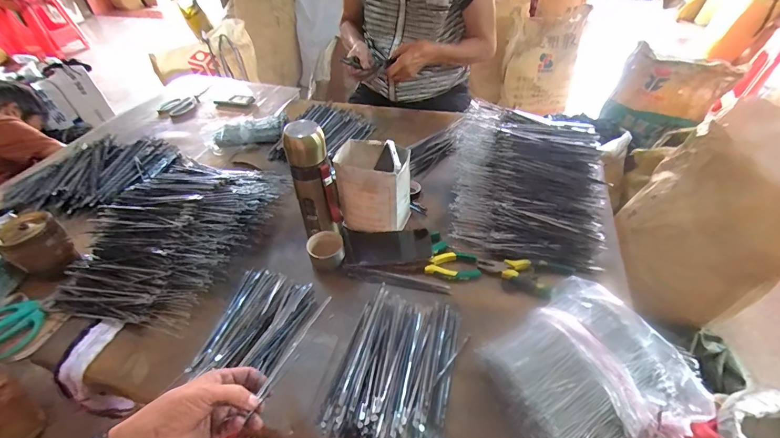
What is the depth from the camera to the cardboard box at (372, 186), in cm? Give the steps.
Edges: (371, 140), (371, 233)
Physical size across the view ≈ 17.1 cm
Apparent size = 233 - 140 = 93 px
Focal length ≈ 360 px
Depth = focal length · physical size / apparent size = 360 · 17.1 / 93 = 66.2 cm
